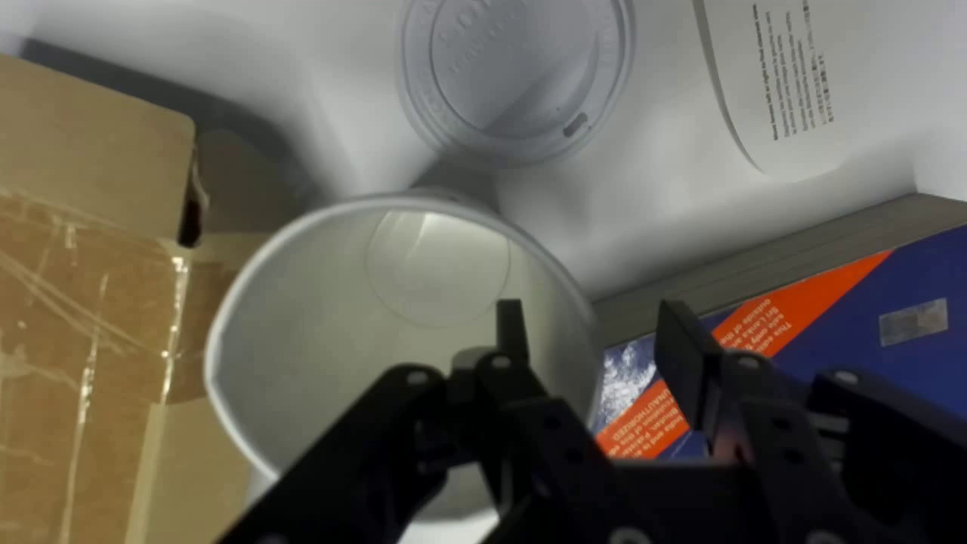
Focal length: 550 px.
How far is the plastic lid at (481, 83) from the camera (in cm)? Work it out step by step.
Real size ~ 8.7 cm
Endpoints: (400, 83), (622, 83)
Apparent size = 622 - 400 = 222 px
Depth = focal length * real size / apparent size = 550 * 8.7 / 222 = 21.6 cm
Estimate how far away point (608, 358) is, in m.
0.214
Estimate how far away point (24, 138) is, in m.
0.175
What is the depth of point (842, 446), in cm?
11.6
